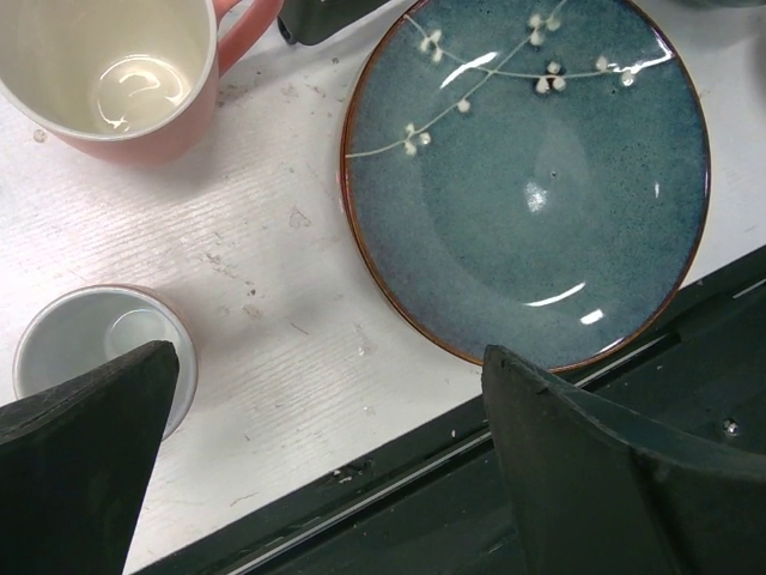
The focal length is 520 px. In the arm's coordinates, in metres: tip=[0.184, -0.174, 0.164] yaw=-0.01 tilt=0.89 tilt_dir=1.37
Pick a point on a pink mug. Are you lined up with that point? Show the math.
Pink mug: at (107, 66)
Going straight down, the gripper lands at: (276, 317)
Error right in the picture ~ -0.091 m
Error up in the picture ~ 0.134 m
Picture right, in the arm's axes = (cos(yaw), sin(yaw)) = (cos(-0.01), sin(-0.01)) = (1.000, -0.010)
Picture up, in the arm's axes = (-sin(yaw), cos(yaw)) = (0.010, 1.000)
Move = error right * picture right + error up * picture up = -0.091 * (1.000, -0.010) + 0.134 * (0.010, 1.000) = (-0.090, 0.135) m
Goal = tip + move = (0.184, -0.174) + (-0.090, 0.135) = (0.094, -0.039) m
Distance to move = sqrt((-0.090)**2 + 0.135**2) = 0.162 m
Lined up (within 0.02 m)? 0.162 >= 0.02, so no
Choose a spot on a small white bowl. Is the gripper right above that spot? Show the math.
Small white bowl: at (103, 320)
Going straight down, the gripper lands at: (276, 317)
Error right in the picture ~ -0.092 m
Error up in the picture ~ -0.001 m
Picture right, in the arm's axes = (cos(yaw), sin(yaw)) = (cos(-0.01), sin(-0.01)) = (1.000, -0.010)
Picture up, in the arm's axes = (-sin(yaw), cos(yaw)) = (0.010, 1.000)
Move = error right * picture right + error up * picture up = -0.092 * (1.000, -0.010) + (-0.001) * (0.010, 1.000) = (-0.092, 0.000) m
Goal = tip + move = (0.184, -0.174) + (-0.092, 0.000) = (0.092, -0.174) m
Distance to move = sqrt((-0.092)**2 + 0.000**2) = 0.092 m
Lined up (within 0.02 m)? 0.092 >= 0.02, so no
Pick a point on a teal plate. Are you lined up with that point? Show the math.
Teal plate: at (526, 158)
Going straight down, the gripper lands at: (276, 317)
Error right in the picture ~ 0.135 m
Error up in the picture ~ 0.090 m
Picture right, in the arm's axes = (cos(yaw), sin(yaw)) = (cos(-0.01), sin(-0.01)) = (1.000, -0.010)
Picture up, in the arm's axes = (-sin(yaw), cos(yaw)) = (0.010, 1.000)
Move = error right * picture right + error up * picture up = 0.135 * (1.000, -0.010) + 0.090 * (0.010, 1.000) = (0.136, 0.089) m
Goal = tip + move = (0.184, -0.174) + (0.136, 0.089) = (0.320, -0.085) m
Distance to move = sqrt(0.136**2 + 0.089**2) = 0.163 m
Lined up (within 0.02 m)? 0.163 >= 0.02, so no
